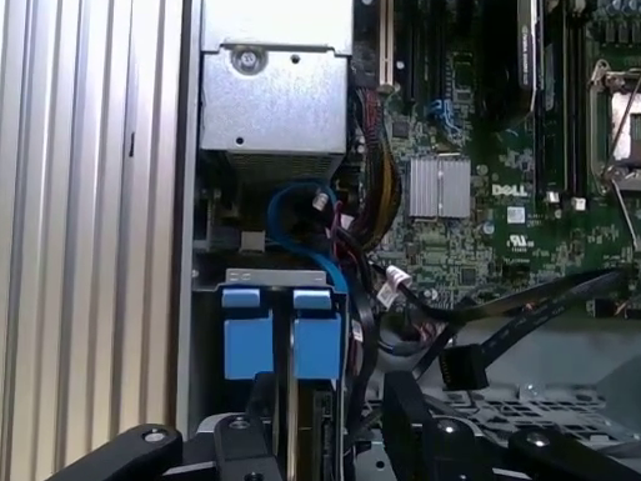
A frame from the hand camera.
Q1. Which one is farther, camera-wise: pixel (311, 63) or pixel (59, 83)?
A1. Pixel (59, 83).

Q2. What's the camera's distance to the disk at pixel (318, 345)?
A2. ~21.6 cm.

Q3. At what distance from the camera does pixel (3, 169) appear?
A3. ~35.4 cm.

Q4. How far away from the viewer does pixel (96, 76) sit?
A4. ~36.5 cm.

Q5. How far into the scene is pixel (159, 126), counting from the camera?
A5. ~36.8 cm.

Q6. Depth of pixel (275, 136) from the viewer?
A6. ~20.9 cm.

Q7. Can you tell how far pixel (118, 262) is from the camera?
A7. ~36.0 cm.

